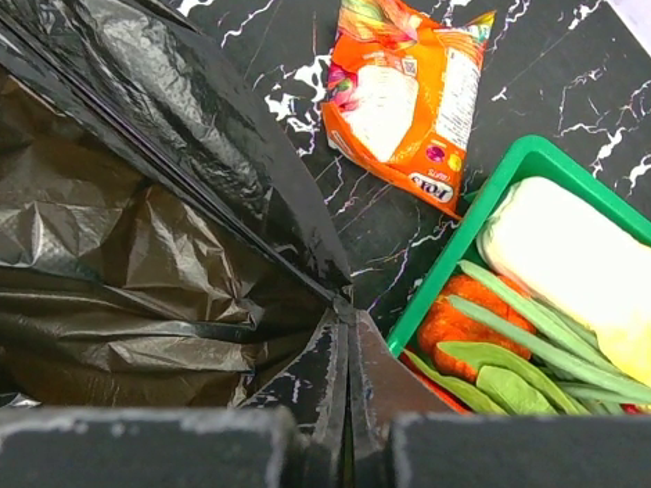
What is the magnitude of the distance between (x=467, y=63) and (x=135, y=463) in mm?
391

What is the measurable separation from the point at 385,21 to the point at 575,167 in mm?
163

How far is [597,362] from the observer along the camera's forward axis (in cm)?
33.8

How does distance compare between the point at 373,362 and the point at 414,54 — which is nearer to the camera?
the point at 373,362

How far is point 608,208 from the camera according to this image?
0.367 meters

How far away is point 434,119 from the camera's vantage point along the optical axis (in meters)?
0.365

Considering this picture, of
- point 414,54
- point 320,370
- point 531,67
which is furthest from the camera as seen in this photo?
point 531,67

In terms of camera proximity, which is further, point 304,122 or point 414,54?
point 304,122

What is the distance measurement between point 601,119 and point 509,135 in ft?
0.280

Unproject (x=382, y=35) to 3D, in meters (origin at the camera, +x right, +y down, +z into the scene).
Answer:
(0.039, -0.139, 0.361)

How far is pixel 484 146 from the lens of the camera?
1.382 ft

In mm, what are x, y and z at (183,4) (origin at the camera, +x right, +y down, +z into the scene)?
(-102, -172, 398)

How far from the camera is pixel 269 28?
0.404 m

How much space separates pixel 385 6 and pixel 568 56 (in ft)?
0.561

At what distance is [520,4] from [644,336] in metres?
0.276

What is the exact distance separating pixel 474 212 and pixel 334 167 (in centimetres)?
11.1

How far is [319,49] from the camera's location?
40.8cm

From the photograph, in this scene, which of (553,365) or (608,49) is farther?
(608,49)

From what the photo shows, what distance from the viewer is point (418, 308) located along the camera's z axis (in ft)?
1.118

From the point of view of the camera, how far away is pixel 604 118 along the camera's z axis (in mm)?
437

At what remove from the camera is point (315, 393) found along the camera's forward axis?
0.089 meters

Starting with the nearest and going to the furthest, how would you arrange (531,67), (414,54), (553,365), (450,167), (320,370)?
(320,370), (553,365), (414,54), (450,167), (531,67)

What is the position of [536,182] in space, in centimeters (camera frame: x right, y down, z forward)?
(14.3, -4.2, 36.0)
